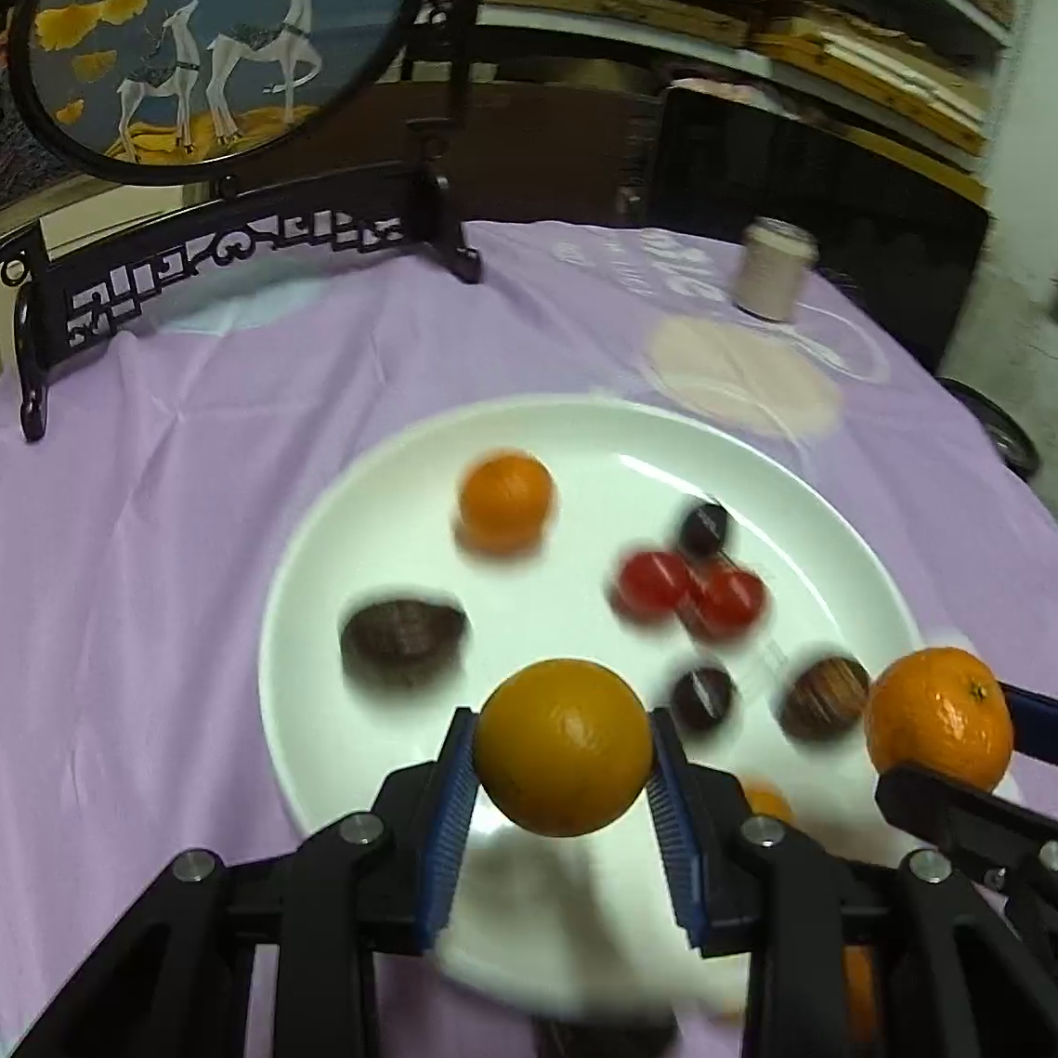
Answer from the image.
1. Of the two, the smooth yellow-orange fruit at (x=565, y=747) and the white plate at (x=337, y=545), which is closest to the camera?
The smooth yellow-orange fruit is nearer.
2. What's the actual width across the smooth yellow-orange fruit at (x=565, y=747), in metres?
roughly 0.035 m
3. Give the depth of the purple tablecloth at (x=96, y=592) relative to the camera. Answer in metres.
It's about 0.201 m away.
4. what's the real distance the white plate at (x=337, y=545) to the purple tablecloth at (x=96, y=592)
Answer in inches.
Around 5.2 in, point to point.
